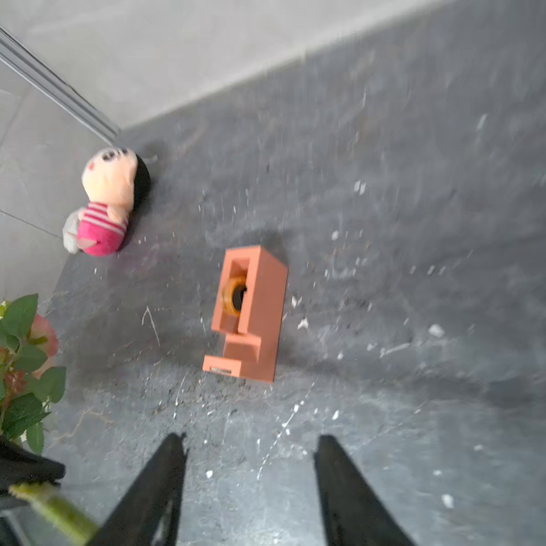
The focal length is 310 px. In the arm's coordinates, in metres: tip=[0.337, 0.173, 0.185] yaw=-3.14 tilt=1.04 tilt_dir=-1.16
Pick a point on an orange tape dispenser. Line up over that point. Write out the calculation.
Orange tape dispenser: pixel (249, 312)
Going straight down, the gripper lands at: (390, 439)
Offset right in the picture ≈ -0.090 m
Offset up in the picture ≈ 0.093 m
Picture right, in the arm's axes = (cos(yaw), sin(yaw)) = (cos(-3.14), sin(-3.14)) = (-1.000, -0.002)
Picture up, in the arm's axes = (-sin(yaw), cos(yaw)) = (0.002, -1.000)
Move = offset right × picture right + offset up × picture up = -0.090 × (-1.000, -0.002) + 0.093 × (0.002, -1.000) = (0.090, -0.093) m
New position = tip + move = (0.337, 0.173) + (0.090, -0.093) = (0.427, 0.080) m
Length of the move = √(0.090² + (-0.093)²) = 0.129 m
Lined up to begin with (within 0.02 m)? 0.129 ≥ 0.02, so no
